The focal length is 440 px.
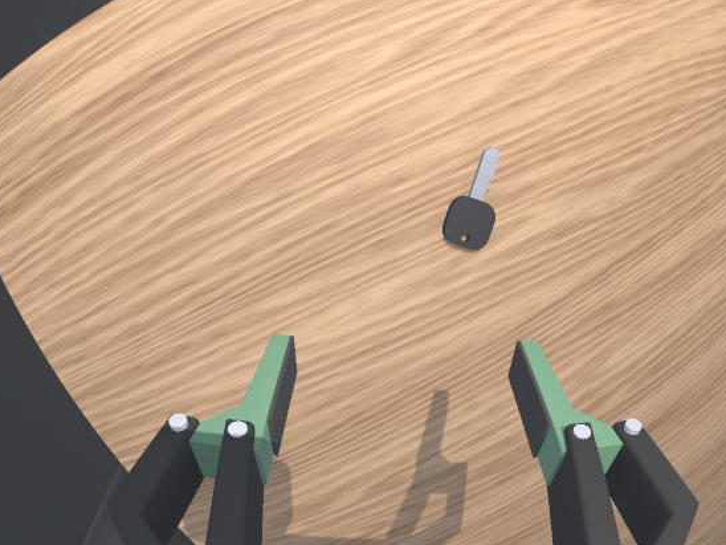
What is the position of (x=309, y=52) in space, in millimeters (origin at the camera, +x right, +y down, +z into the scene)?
(-23, -92, 169)

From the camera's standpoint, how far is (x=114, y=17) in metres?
0.151

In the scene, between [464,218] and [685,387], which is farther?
[685,387]

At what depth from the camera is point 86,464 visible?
2.848 ft

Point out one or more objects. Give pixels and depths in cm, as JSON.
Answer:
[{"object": "key", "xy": [473, 208], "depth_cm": 19.3}]

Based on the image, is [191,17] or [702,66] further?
[702,66]

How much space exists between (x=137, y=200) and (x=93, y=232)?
2.7 cm

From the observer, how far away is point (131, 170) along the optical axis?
0.559 feet

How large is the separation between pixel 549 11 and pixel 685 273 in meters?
0.180

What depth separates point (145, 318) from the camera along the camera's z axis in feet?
0.616

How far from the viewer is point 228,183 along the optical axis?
7.03 inches

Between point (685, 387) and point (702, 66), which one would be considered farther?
point (685, 387)

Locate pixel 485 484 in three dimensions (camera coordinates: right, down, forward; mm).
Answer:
(74, 130, 243)

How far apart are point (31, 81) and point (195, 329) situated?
14.3 cm

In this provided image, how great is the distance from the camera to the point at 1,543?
90.7 centimetres

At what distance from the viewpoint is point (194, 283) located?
18.7cm

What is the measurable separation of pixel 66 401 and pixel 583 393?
1.018 metres

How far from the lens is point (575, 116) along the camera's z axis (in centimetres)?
19.2
